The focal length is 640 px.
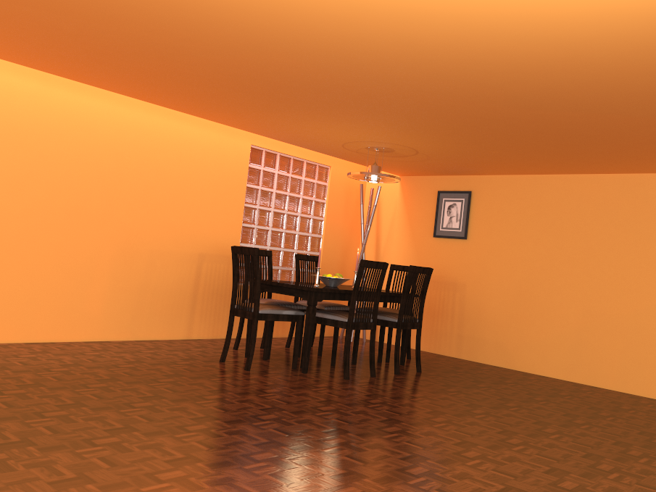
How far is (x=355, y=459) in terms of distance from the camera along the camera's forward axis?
254cm

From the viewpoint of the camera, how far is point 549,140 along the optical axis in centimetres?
428

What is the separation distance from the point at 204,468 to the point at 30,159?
286 cm

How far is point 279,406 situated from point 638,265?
3.27 metres

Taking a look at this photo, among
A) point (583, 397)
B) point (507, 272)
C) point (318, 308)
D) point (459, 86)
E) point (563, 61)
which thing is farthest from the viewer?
point (507, 272)

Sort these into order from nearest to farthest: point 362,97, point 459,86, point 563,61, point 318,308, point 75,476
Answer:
point 75,476 < point 563,61 < point 459,86 < point 362,97 < point 318,308

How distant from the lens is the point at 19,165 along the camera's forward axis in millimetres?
4169

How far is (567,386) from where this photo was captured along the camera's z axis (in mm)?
5027

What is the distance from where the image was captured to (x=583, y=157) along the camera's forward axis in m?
4.71

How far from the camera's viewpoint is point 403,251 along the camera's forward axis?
256 inches

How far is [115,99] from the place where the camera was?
465 cm

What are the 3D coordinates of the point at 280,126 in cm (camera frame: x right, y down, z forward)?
(-35, -88, 473)

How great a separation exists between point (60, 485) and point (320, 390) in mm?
2028

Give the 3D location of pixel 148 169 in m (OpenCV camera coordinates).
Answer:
(-1.38, -0.58, 4.89)

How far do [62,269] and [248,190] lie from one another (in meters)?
1.82

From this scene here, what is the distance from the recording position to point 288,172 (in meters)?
6.04

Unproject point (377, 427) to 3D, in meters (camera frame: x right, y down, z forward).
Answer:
(0.24, 0.87, 3.09)

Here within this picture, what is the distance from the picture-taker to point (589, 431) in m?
3.52

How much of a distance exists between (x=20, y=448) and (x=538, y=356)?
171 inches

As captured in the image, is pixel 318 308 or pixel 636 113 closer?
pixel 636 113

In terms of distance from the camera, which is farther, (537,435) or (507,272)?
(507,272)

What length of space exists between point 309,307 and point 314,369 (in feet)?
1.60

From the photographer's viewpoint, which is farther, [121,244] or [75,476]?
[121,244]
